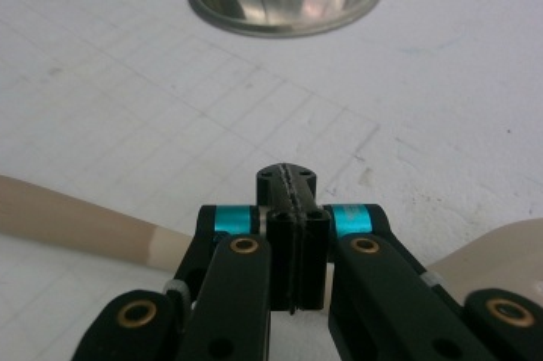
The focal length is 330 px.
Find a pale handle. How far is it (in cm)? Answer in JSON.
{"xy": [43, 216], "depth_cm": 13.3}
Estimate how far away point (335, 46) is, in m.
0.201
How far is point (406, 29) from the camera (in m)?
0.205
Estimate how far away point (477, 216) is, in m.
0.131
